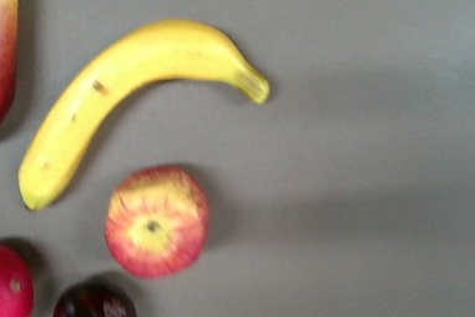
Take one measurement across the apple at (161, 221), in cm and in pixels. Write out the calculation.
Actual span ≈ 6.5 cm
Opposite edges: (106, 221), (208, 221)
Apparent span = 208 − 106 = 102 px
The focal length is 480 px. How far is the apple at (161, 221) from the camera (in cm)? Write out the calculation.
Distance from the camera = focal length × actual span / apparent span = 480 × 6.5 / 102 = 30.6 cm
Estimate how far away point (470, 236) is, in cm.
35.6
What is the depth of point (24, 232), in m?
0.376
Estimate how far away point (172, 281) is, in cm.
37.6
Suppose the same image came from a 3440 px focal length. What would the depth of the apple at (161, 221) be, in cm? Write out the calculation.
Distance from the camera = focal length × actual span / apparent span = 3440 × 6.5 / 102 = 219.2 cm
